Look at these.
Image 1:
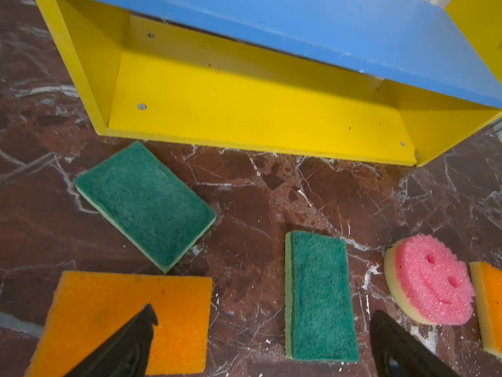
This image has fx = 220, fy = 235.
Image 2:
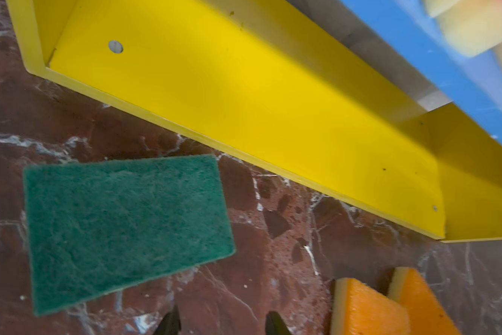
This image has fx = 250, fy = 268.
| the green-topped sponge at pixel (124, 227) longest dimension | 11.7 cm |
